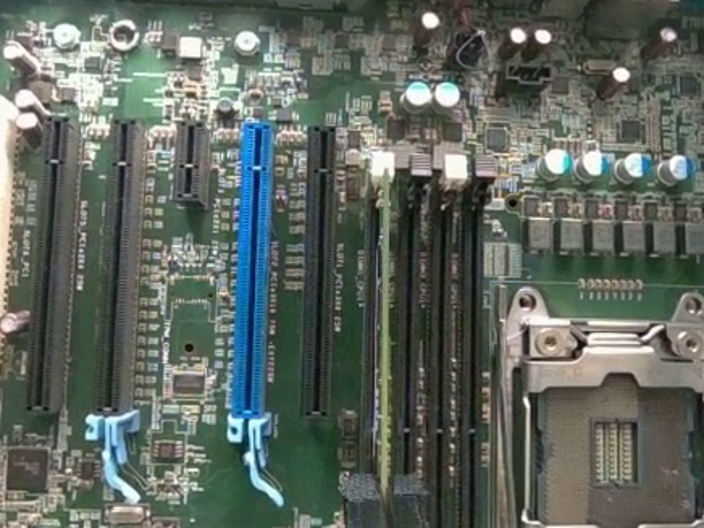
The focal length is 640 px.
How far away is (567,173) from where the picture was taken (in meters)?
0.212

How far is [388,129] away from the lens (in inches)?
8.30

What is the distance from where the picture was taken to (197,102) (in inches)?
8.18

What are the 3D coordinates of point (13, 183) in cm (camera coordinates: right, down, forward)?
(-10.8, -2.6, 20.0)

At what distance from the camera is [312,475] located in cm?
20.0

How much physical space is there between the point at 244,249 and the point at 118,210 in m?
0.041

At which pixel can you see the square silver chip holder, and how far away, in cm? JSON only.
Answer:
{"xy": [616, 430], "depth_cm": 20.4}

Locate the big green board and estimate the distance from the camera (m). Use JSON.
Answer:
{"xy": [205, 57], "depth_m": 0.209}

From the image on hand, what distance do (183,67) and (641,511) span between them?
0.207 metres

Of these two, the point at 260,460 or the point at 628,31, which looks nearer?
the point at 260,460

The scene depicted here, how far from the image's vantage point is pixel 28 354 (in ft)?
0.621

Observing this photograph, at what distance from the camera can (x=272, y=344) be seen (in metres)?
0.203

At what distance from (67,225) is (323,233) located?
80mm

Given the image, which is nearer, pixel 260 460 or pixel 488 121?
pixel 260 460

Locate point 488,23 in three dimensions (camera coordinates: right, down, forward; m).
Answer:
(0.046, -0.082, 0.214)

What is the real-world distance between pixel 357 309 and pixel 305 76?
0.259ft

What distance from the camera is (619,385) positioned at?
0.204m

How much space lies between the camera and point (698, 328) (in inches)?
8.15

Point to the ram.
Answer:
[386, 331]
